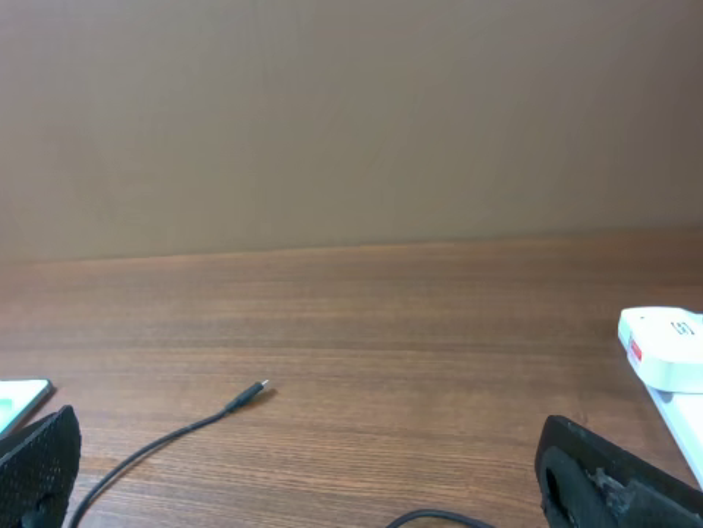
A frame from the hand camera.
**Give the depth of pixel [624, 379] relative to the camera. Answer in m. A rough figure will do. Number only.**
0.36

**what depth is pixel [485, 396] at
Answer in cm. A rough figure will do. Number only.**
36

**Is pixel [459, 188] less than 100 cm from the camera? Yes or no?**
Yes

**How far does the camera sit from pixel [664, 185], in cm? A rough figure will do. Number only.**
56

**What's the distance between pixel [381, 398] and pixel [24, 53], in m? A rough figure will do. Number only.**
0.63

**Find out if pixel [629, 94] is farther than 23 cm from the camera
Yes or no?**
Yes

